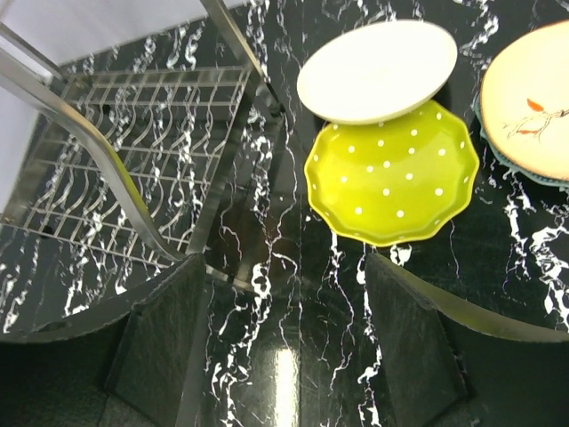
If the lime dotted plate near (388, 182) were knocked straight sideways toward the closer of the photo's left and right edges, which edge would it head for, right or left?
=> right
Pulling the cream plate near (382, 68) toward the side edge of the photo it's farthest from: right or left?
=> left
